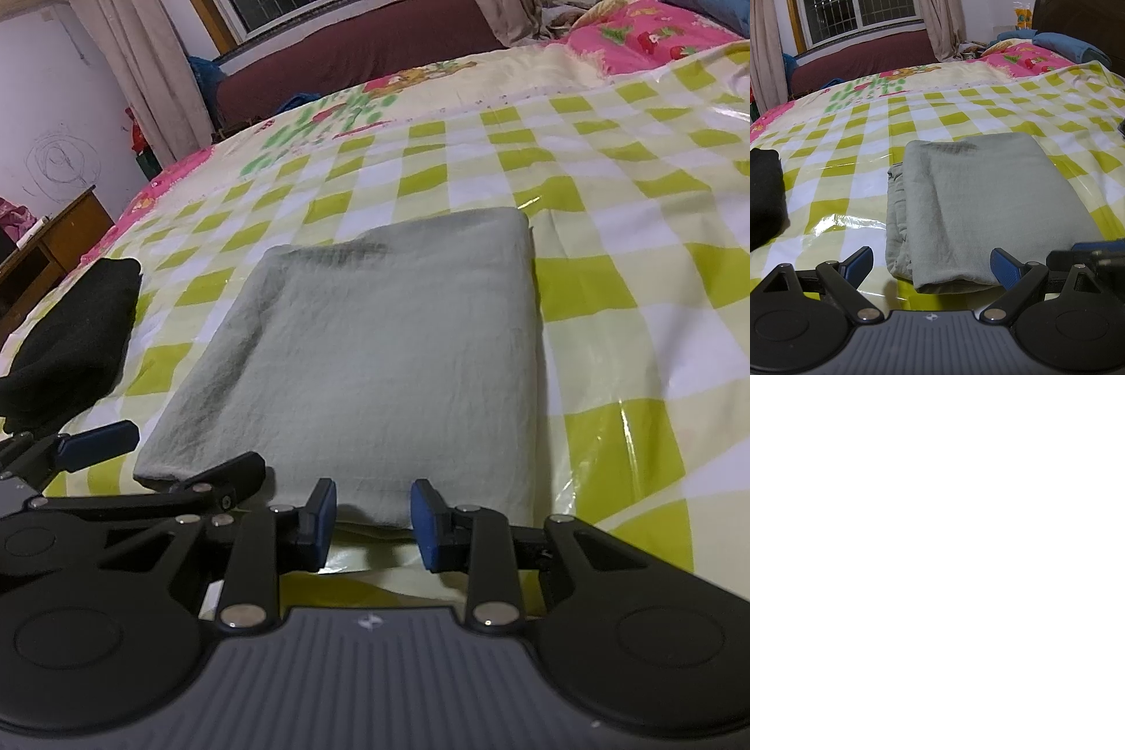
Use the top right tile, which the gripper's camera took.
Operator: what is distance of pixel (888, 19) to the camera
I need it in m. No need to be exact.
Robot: roughly 1.73 meters
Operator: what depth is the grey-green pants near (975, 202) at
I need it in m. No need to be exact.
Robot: roughly 0.20 meters
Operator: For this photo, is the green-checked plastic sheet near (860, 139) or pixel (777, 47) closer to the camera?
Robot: the green-checked plastic sheet near (860, 139)
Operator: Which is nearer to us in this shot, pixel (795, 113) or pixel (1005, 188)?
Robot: pixel (1005, 188)
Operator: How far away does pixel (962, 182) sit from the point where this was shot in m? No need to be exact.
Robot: roughly 0.23 meters
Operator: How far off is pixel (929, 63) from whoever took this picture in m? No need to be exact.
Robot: roughly 1.85 meters
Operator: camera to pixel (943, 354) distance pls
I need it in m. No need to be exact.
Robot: roughly 0.04 meters
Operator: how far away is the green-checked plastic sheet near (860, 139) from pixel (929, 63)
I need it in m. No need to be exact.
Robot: roughly 1.83 meters
